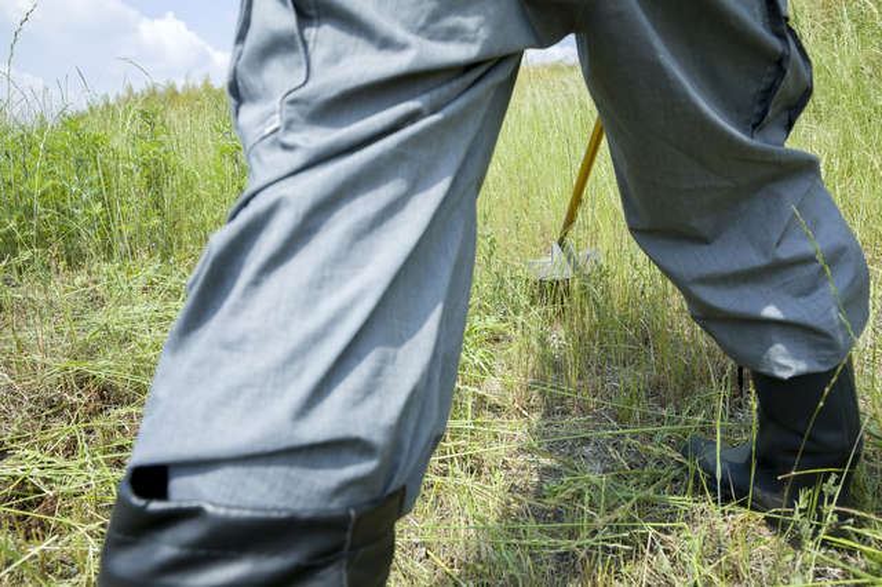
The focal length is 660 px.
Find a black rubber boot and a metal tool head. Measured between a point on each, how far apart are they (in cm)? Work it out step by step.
Black rubber boot: at (790, 443), depth ≈ 120.8 cm
Metal tool head: at (561, 263), depth ≈ 194.9 cm
Offset across the image ≈ 45.9 cm
Depth offset = 194.9 − 120.8 = 74.1 cm
Total distance = √(offset across the image² + depth offset²) = √(45.9² + 74.1²) = 87.2 cm
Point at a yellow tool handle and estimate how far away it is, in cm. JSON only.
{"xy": [582, 179], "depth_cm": 193.5}
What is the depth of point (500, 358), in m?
1.867
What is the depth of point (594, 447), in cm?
154.5
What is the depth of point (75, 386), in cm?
160.9
